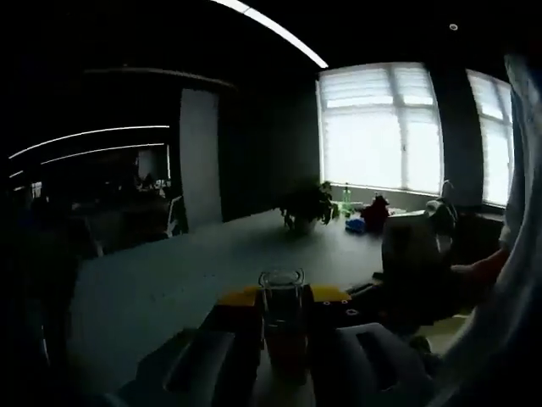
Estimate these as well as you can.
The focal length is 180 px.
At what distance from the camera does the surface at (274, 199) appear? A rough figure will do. about 10 feet
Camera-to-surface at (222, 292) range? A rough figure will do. about 2 feet
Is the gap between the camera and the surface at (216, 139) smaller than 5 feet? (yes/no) no
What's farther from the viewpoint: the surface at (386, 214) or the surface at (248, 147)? the surface at (248, 147)
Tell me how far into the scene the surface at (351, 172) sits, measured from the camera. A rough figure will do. about 8 feet
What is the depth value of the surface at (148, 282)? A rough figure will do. about 2 feet
